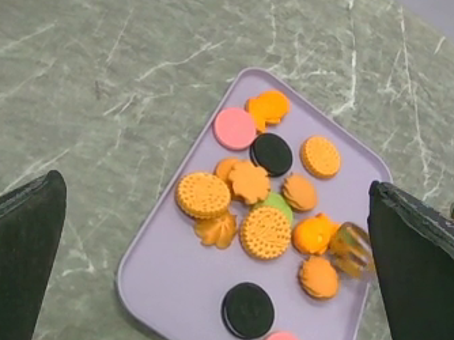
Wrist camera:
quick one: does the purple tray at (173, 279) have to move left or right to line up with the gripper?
Right.
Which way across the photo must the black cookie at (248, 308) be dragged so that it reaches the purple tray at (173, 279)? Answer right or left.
Left.
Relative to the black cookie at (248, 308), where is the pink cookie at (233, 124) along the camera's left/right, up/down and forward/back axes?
Left by 1.3 cm; up by 15.4 cm; forward by 9.1 cm.
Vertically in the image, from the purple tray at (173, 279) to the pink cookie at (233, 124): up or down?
Up.
